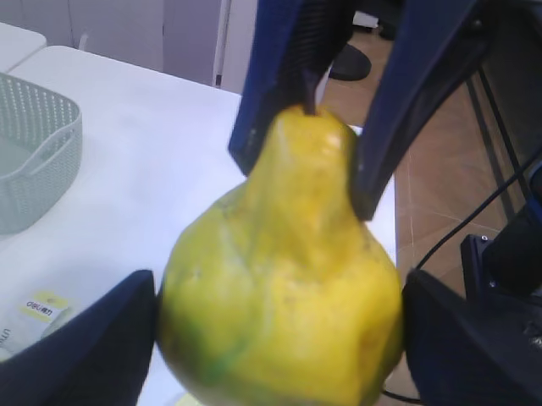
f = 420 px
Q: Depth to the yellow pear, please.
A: 9.0 cm.
